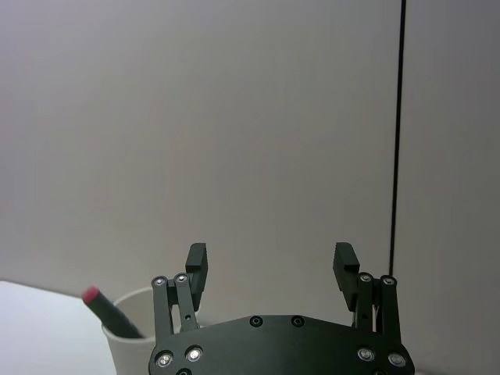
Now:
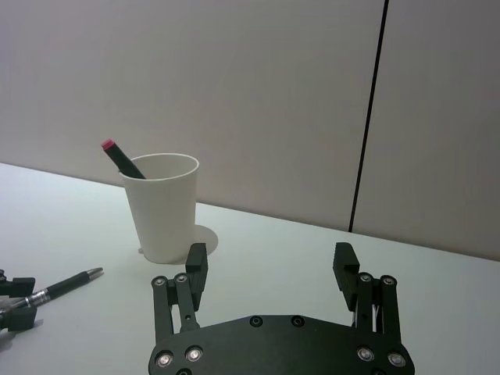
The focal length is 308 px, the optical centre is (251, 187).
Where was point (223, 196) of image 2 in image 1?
[228, 320]
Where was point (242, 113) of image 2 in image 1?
[247, 230]
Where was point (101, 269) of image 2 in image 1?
out of view
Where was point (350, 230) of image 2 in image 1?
hidden
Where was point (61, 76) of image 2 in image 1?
[55, 189]
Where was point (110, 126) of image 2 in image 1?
[103, 241]
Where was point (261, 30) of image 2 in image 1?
[264, 145]
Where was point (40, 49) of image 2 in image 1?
[36, 164]
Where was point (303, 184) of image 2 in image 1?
[322, 309]
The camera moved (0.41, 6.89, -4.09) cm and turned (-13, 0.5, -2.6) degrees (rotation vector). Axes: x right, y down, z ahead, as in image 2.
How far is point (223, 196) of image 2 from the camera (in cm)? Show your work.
Match in image 1: (228, 320)
Lens distortion: small
Without the rotation = (228, 320) rotated by (13, -0.5, 2.6) degrees = (223, 242)
Shift in y = 242 - 196 = 46 px
Pixels from centre = 242 - 187 = 55 px
Depth = (focal length × move down - pixels from centre × move ahead) / shift = (308 × 6.89 - 55 × (-4.09)) / 46 = (2122.12 - (-224.95)) / 46 = 2347.07 / 46 = 51.0 cm
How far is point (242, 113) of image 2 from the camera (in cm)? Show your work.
Match in image 1: (247, 230)
Lens distortion: small
Without the rotation = (247, 230) rotated by (13, -0.5, 2.6) degrees = (244, 160)
Shift in y = 160 - 113 = 47 px
Pixels from centre = 160 - 187 = -27 px
Depth = (focal length × move down - pixels from centre × move ahead) / shift = (308 × 6.89 - (-27) × (-4.09)) / 47 = (2122.12 - 110.43) / 47 = 2011.69 / 47 = 42.8 cm
